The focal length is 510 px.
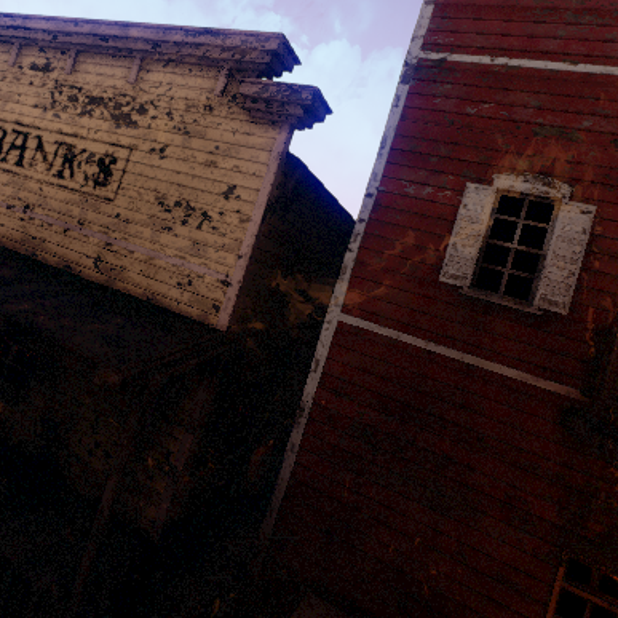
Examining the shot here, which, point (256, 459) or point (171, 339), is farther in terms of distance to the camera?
point (256, 459)

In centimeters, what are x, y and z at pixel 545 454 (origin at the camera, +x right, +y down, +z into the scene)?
(268, 162, 665)

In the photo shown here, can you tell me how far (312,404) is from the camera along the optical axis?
7466 mm

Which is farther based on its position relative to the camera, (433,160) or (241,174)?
(241,174)

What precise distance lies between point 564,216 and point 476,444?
3007mm

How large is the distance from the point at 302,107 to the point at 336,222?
377 centimetres

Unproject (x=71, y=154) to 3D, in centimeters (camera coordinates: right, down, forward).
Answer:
(-456, -296, 897)

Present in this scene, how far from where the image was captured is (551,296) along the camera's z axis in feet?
21.9

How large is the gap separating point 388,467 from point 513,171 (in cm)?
417

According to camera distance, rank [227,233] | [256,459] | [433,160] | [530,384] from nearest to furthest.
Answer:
1. [530,384]
2. [433,160]
3. [227,233]
4. [256,459]

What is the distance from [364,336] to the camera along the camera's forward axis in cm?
731

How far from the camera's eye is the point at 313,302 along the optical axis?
1156 centimetres

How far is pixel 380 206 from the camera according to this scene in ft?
24.2

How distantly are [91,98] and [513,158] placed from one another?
740 cm

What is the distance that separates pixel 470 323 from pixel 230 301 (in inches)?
132

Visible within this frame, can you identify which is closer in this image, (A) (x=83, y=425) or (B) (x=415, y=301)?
(B) (x=415, y=301)

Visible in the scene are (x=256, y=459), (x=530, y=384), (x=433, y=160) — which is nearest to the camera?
(x=530, y=384)

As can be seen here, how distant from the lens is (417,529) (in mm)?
6998

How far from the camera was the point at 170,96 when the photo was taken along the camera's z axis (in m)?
8.42

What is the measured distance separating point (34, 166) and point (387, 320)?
7.34 metres

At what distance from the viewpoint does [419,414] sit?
7.08 meters

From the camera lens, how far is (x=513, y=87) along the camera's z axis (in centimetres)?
696

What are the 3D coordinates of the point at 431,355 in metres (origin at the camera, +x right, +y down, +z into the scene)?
(1.54, 0.55, 7.06)
